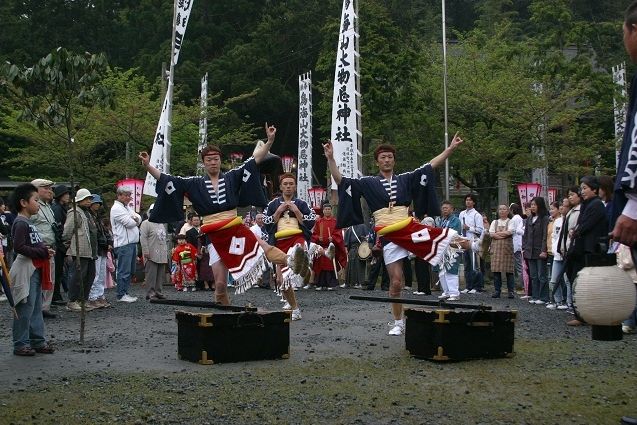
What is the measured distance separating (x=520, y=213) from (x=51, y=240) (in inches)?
374

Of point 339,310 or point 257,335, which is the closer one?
point 257,335

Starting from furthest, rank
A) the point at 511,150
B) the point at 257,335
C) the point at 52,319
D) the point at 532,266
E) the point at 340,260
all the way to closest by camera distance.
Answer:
the point at 511,150 > the point at 340,260 > the point at 532,266 > the point at 52,319 > the point at 257,335

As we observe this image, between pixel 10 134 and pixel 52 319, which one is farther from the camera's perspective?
pixel 10 134

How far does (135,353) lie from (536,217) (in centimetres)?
827

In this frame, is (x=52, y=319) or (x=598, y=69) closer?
(x=52, y=319)

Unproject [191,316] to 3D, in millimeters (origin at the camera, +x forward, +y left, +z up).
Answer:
(7777, 1194, -977)

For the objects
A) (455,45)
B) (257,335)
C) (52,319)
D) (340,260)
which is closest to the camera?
(257,335)

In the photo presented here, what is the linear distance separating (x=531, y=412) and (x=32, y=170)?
97.5ft

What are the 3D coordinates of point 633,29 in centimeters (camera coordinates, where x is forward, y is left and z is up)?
(444, -169, 98)

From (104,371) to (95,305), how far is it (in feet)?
22.1

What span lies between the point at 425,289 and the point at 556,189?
14982 millimetres

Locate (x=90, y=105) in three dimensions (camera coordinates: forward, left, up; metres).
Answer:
(10.02, 2.76, 1.30)

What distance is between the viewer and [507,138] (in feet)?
88.1

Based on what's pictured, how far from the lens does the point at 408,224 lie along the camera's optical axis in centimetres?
936

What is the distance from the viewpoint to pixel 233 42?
38.8m

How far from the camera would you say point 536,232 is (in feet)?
47.0

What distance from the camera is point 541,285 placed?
48.4 ft

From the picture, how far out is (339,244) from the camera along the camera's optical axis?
1975 centimetres

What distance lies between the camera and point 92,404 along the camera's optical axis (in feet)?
19.7

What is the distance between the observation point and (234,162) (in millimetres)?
29984

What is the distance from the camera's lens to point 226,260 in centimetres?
949

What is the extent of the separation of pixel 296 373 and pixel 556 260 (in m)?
7.02
